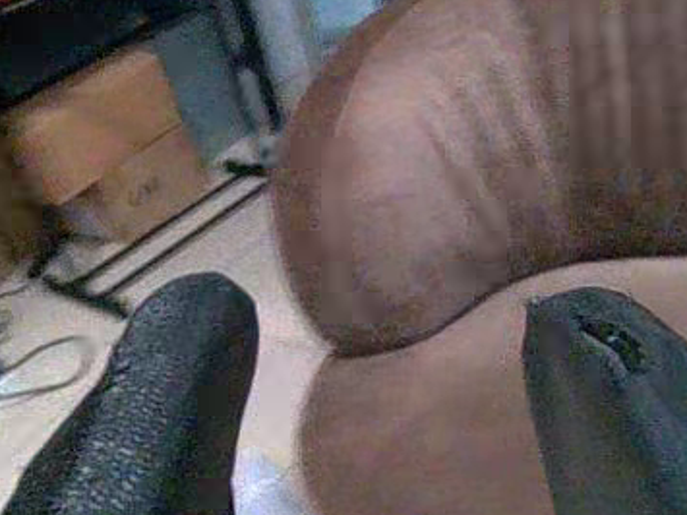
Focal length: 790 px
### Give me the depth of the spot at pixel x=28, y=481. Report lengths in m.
Its depth is about 0.062 meters.

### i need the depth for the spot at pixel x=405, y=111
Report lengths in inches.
The camera is 32.7 inches from the spot at pixel x=405, y=111.

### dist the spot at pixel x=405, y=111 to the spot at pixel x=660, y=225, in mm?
About 310 millimeters, straight-line.

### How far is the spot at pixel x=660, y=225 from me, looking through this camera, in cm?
86.9 centimeters.

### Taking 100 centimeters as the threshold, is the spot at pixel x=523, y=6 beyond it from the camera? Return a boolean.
false

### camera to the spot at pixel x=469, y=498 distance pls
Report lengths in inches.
Estimated at 25.2 inches.

